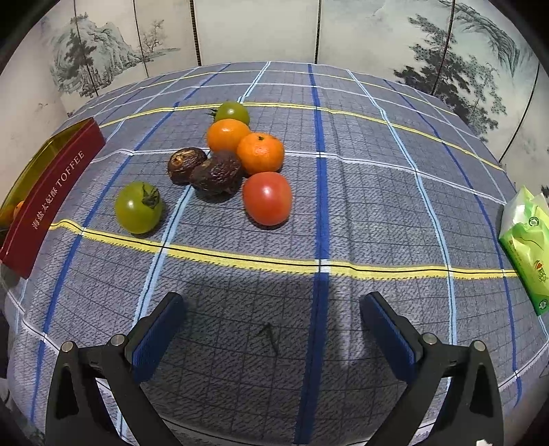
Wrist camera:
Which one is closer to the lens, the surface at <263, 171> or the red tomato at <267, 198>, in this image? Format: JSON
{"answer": "red tomato at <267, 198>"}
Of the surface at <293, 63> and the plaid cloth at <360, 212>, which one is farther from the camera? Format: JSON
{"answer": "surface at <293, 63>"}
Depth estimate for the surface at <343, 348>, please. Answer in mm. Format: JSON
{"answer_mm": 97}
